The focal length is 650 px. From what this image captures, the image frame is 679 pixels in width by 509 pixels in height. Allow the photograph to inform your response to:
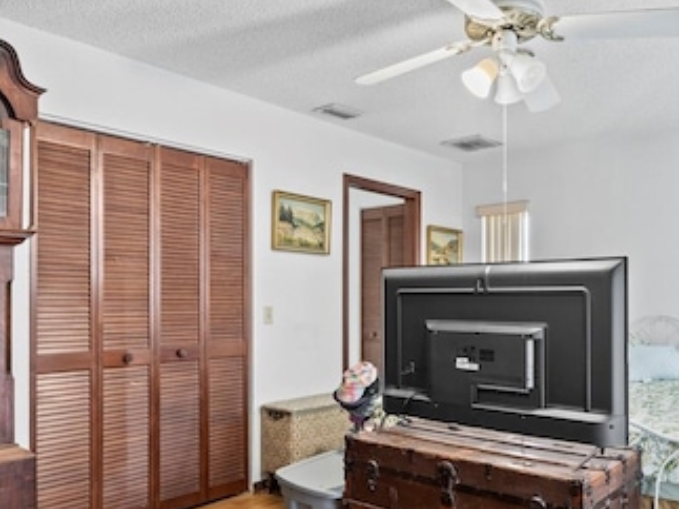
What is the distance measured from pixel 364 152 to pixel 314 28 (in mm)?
1876

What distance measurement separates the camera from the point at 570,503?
1.90m

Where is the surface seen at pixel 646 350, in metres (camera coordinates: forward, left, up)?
(4.06, -2.02, -0.63)

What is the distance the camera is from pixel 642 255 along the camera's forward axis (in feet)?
15.4

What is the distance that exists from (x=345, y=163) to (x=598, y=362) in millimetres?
3085

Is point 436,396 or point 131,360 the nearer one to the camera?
point 436,396

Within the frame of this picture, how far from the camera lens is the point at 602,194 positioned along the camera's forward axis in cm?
493

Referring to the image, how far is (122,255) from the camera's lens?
142 inches

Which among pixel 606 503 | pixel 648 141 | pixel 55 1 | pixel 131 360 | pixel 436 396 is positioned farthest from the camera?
pixel 648 141

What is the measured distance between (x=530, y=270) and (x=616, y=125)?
292cm

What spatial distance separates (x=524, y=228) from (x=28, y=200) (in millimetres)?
3683

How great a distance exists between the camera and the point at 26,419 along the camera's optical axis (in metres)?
3.20

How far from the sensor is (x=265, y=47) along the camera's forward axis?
340cm

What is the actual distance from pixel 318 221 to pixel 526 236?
1.93 metres

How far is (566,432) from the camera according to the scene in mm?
2042

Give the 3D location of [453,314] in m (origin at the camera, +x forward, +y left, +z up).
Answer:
(2.39, -0.43, -0.23)

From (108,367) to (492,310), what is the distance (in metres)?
2.16

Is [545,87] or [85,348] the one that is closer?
[545,87]

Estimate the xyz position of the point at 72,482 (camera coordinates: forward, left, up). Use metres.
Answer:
(3.31, 1.30, -1.13)

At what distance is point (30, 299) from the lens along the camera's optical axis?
128 inches

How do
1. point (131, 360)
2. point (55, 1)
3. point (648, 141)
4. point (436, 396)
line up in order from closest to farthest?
1. point (436, 396)
2. point (55, 1)
3. point (131, 360)
4. point (648, 141)

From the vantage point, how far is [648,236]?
4660mm
